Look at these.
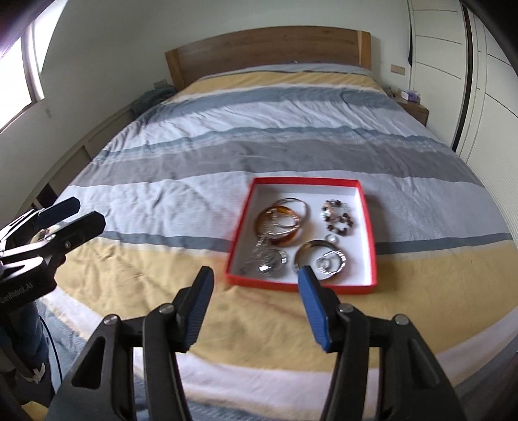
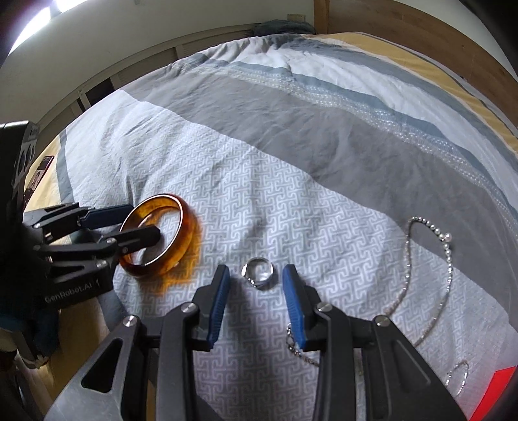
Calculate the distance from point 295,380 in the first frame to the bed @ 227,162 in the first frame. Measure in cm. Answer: 46.7 cm
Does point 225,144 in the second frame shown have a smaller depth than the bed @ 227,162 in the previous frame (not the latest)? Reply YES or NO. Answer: YES
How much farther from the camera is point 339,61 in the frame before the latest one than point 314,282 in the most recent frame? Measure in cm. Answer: 105.9 cm
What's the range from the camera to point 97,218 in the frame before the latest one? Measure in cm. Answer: 11.5 cm
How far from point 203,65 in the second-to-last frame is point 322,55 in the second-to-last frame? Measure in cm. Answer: 103.8 cm
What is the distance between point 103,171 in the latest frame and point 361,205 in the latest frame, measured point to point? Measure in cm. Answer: 27.2 cm
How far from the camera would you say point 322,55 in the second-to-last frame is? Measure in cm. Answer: 116.4 cm
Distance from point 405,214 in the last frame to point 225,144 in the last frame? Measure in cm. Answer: 18.1 cm
